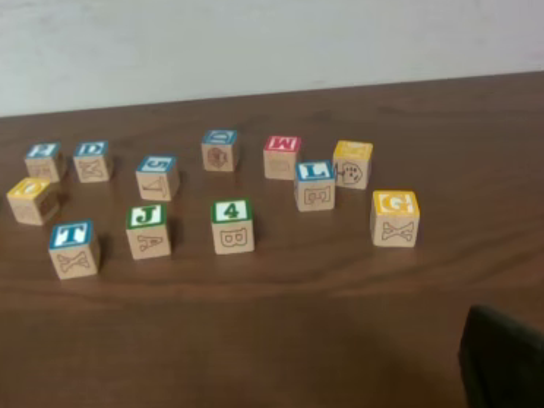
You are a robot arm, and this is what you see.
camera to point 59,89 longer than camera to point 51,315? Return a boolean. -> true
What is the depth value of point 231,84? -> Its depth is about 23.6 in.
Which is nearer to us in this shot, point 291,66 or point 189,340? -> Point 189,340 is closest.
At what distance from the camera does point 47,284 appear? -> Around 13.4 in.
I'd like the distance from the camera to point 506,142. -> The depth is 19.2 in.
